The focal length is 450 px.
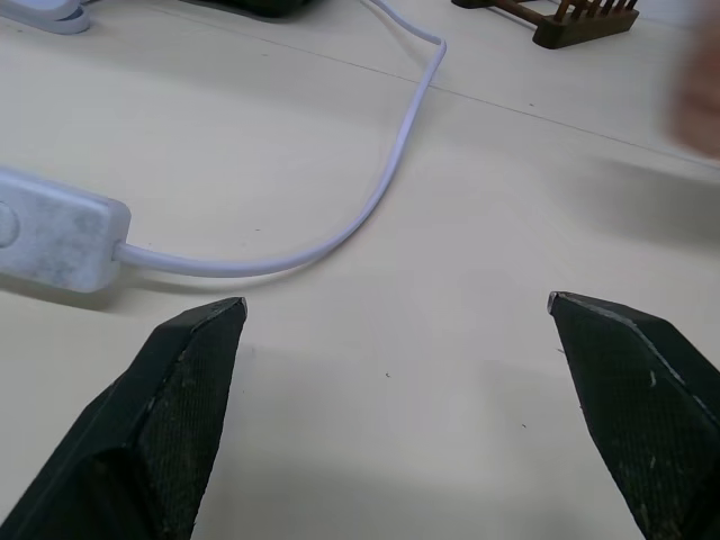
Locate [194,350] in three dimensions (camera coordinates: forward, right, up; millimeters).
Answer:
(74, -27, -13)

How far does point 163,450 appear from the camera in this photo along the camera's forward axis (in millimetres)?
62

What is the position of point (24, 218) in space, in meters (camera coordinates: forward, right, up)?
(0.111, -0.083, 0.013)

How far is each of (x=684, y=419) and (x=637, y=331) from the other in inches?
0.61

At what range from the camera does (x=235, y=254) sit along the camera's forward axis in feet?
0.487

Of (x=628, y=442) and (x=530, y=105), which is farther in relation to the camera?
(x=530, y=105)

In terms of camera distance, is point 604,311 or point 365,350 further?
point 365,350

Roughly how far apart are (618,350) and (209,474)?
0.077 metres

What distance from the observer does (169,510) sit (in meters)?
0.064

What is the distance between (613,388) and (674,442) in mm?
14

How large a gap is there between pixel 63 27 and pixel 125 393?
260mm

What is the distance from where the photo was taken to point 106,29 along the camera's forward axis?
9.89 inches

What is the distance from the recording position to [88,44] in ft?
0.771

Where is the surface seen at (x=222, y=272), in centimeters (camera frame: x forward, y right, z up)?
(13.2, -3.9, -0.1)

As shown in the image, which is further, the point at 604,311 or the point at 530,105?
the point at 530,105

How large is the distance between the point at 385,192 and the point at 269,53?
14.5cm

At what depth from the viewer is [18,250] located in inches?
4.41

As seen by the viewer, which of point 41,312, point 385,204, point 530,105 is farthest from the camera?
point 530,105

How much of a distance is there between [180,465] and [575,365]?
7.7 cm

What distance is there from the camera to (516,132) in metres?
0.259

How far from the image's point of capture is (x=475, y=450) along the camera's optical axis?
0.362 ft

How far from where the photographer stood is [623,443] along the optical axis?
0.074 meters

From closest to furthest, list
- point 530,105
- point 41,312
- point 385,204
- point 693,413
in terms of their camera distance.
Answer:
1. point 693,413
2. point 41,312
3. point 385,204
4. point 530,105
